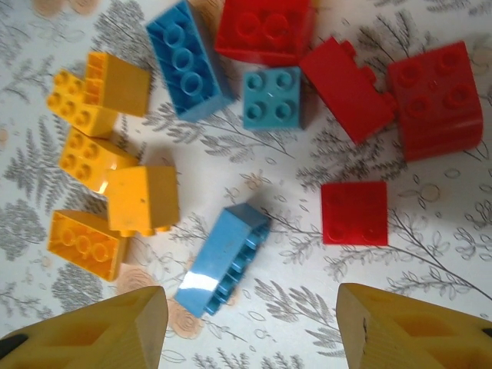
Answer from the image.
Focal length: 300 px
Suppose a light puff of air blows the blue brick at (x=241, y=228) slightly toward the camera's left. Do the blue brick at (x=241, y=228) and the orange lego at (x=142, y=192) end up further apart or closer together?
closer together
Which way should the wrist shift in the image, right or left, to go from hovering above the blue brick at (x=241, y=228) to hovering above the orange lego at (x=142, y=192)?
left
